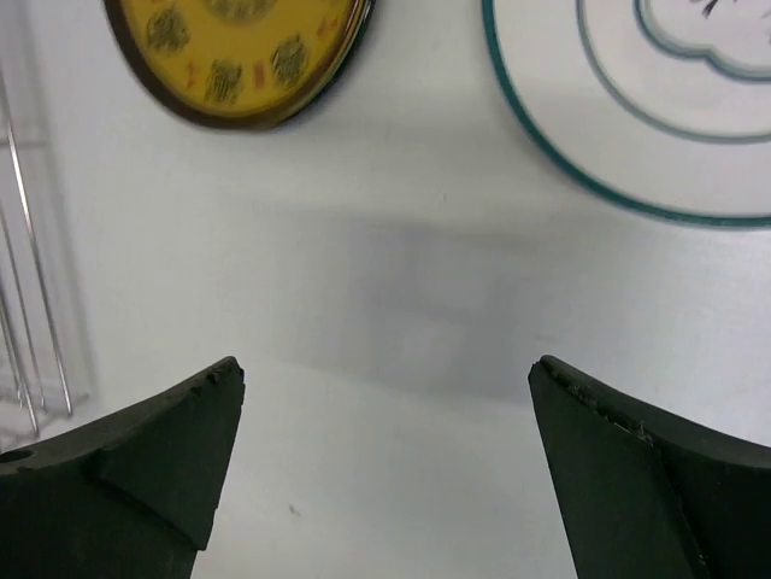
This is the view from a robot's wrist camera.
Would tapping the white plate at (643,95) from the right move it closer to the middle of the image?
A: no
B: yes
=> B
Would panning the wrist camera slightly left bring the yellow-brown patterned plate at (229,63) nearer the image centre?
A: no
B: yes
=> B
